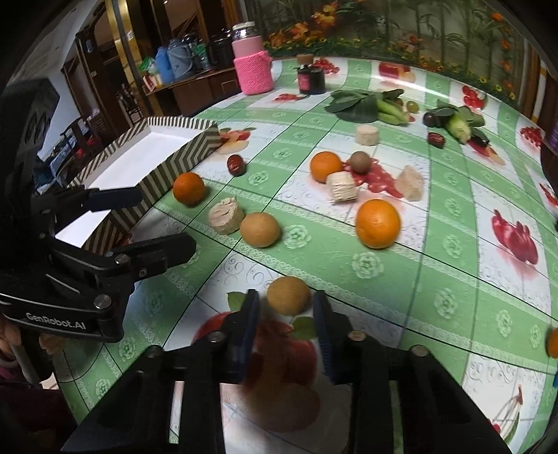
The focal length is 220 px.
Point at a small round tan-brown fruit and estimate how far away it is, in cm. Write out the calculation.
Position in the image: (289, 295)
Opposite edges: (274, 309), (303, 281)
Apparent span = sqrt((303 - 274)**2 + (309 - 281)**2) = 40 px
Real span ~ 2.2 cm
Depth = focal length * real span / apparent span = 220 * 2.2 / 40 = 12.1 cm
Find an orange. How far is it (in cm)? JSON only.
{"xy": [378, 221], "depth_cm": 12.9}
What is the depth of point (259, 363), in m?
0.111
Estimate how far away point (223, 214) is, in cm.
16.5
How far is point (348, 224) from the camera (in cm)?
16.4
